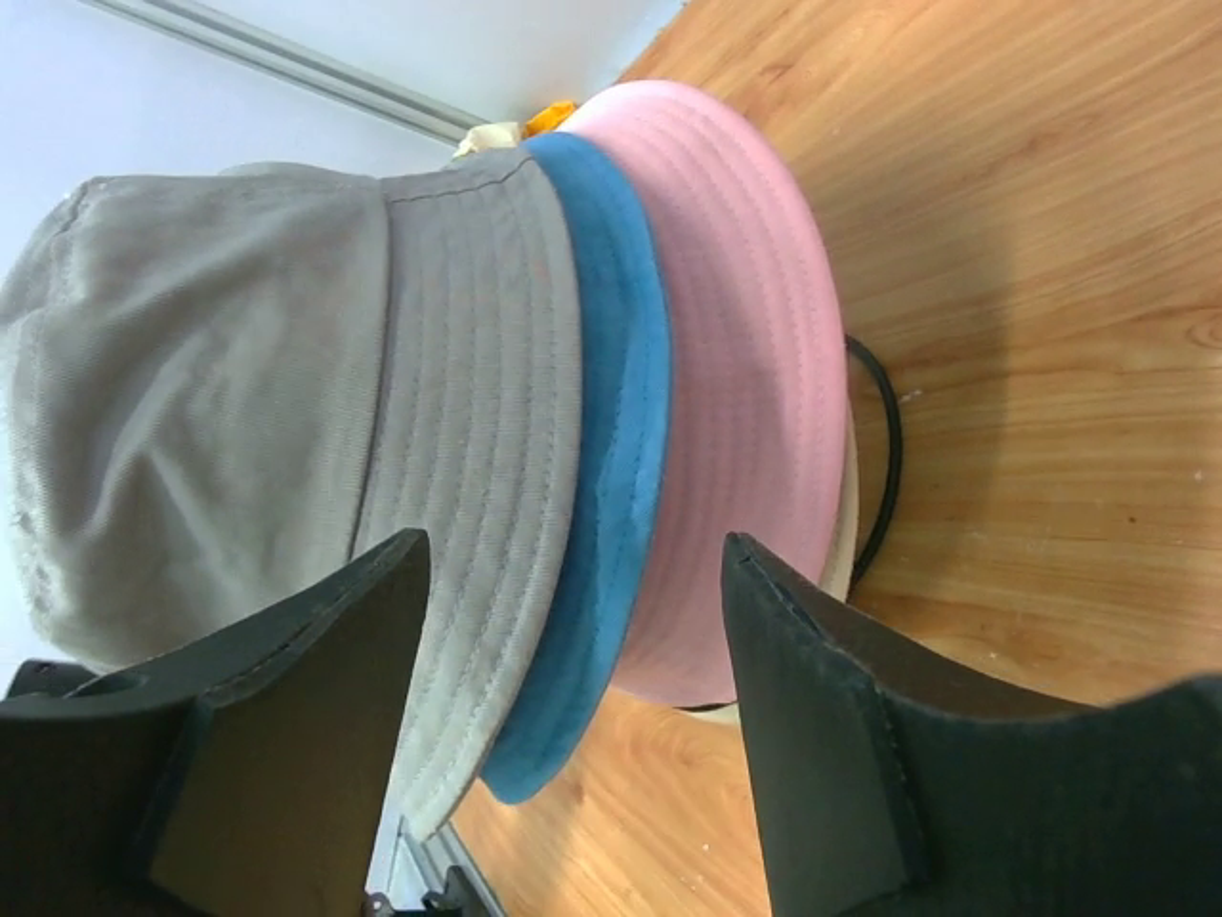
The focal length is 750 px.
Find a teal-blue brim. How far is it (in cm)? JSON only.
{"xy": [621, 459], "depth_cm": 18.5}
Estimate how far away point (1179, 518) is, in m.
0.204
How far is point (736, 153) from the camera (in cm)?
22.3
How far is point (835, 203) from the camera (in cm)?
36.8
